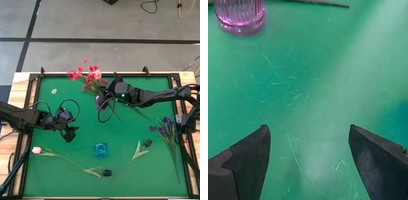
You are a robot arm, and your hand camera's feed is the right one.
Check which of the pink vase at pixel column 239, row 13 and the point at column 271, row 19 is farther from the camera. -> That would be the point at column 271, row 19.
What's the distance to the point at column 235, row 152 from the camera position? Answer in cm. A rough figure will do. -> Depth: 7 centimetres.
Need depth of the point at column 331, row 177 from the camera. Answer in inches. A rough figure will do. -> Its depth is about 7 inches.
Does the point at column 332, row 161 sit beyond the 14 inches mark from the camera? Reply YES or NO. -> NO
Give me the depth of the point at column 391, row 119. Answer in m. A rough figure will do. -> The camera is 0.23 metres from the point at column 391, row 119.
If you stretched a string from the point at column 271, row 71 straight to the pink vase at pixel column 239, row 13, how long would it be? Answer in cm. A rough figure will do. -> Around 8 centimetres.
